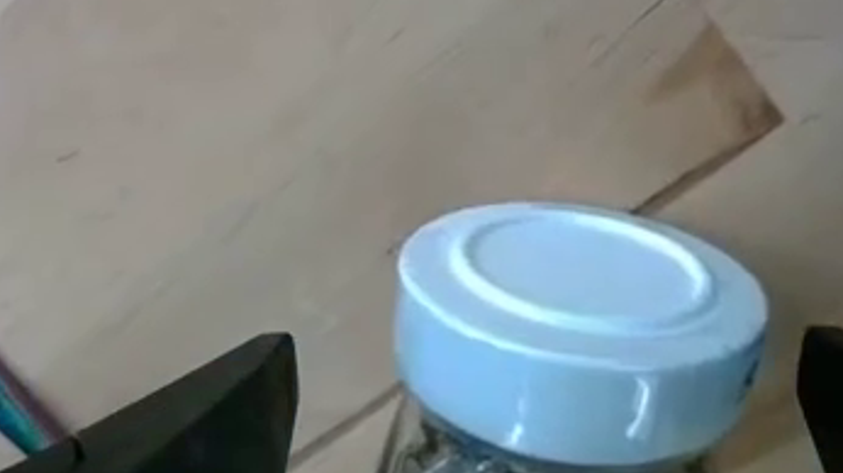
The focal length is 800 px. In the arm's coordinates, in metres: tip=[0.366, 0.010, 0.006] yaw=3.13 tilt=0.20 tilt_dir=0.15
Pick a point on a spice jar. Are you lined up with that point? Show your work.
Spice jar: pixel (556, 425)
Going straight down, the gripper lands at: (570, 374)
Offset right in the picture ≈ 0.001 m
Offset up in the picture ≈ 0.009 m (as if seen from straight overhead; perspective puts the point's pixel below the landing spot)
Picture right, in the arm's axes = (cos(yaw), sin(yaw)) = (cos(3.13), sin(3.13)) = (-1.000, 0.012)
Picture up, in the arm's axes = (-sin(yaw), cos(yaw)) = (-0.012, -1.000)
Move = offset right × picture right + offset up × picture up = 0.001 × (-1.000, 0.012) + 0.009 × (-0.012, -1.000) = (-0.001, -0.009) m
Goal = tip + move = (0.366, 0.010) + (-0.001, -0.009) = (0.365, 0.001) m
Distance to move = √((-0.001)² + (-0.009)²) = 0.009 m
Lined up (within 0.02 m)? 0.009 < 0.02, so yes
